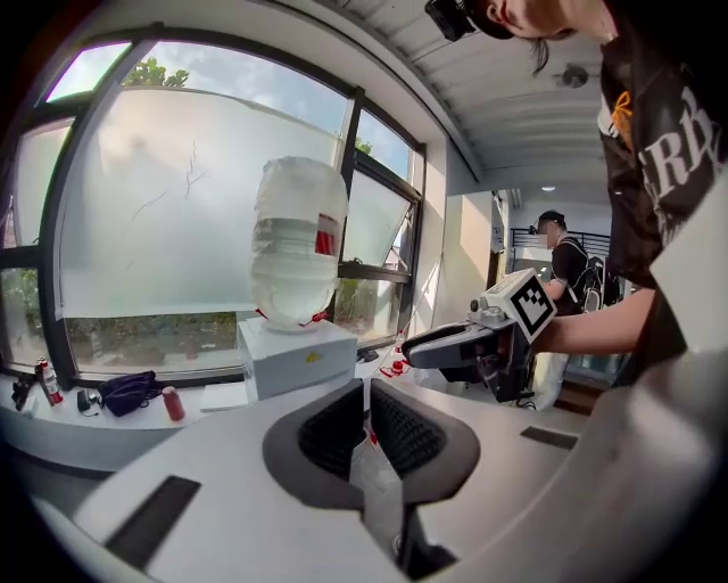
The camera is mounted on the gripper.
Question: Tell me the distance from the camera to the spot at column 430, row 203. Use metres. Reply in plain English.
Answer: It's about 1.543 m away.

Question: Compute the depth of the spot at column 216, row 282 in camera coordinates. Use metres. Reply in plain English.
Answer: Roughly 0.730 m.

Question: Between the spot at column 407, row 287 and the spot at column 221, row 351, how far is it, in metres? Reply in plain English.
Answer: Estimated: 1.625 m.

